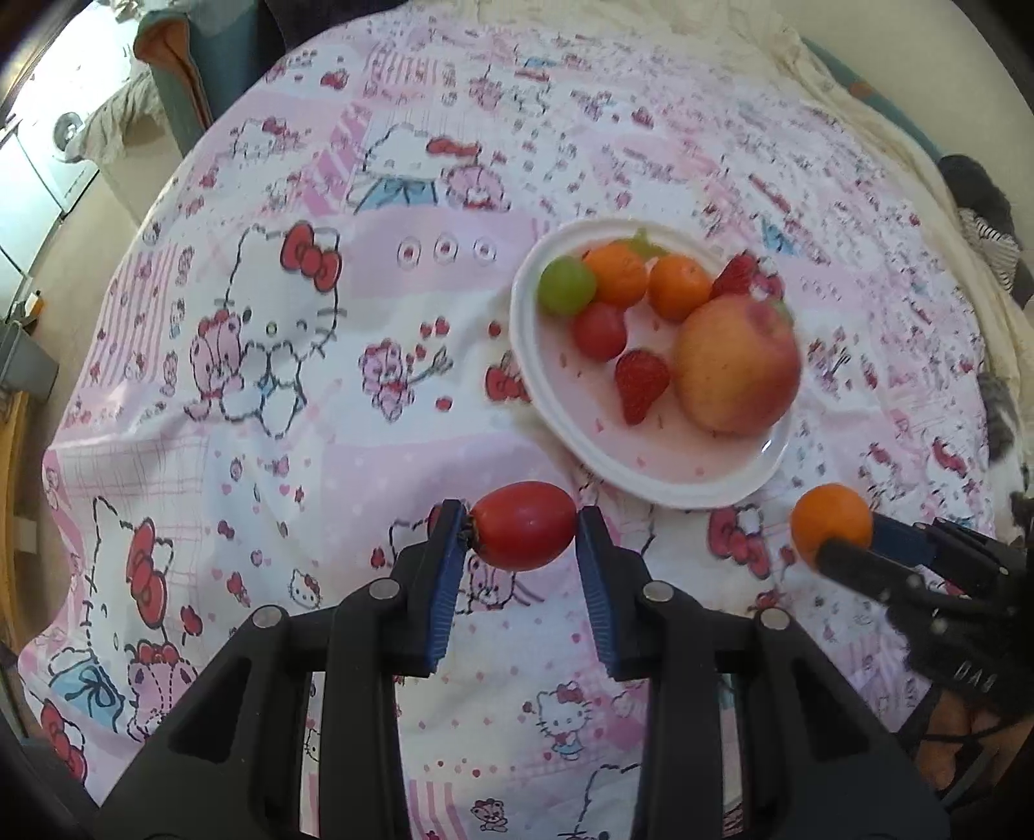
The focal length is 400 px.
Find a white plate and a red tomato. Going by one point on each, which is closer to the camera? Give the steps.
White plate: at (669, 462), depth ≈ 21.3 cm
Red tomato: at (525, 523), depth ≈ 10.9 cm
Depths: 10.9 < 21.3
Closer to the camera: red tomato
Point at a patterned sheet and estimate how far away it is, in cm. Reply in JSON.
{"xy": [299, 369], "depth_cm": 19.4}
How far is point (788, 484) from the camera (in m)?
0.209
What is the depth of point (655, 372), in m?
0.209
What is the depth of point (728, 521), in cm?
20.2
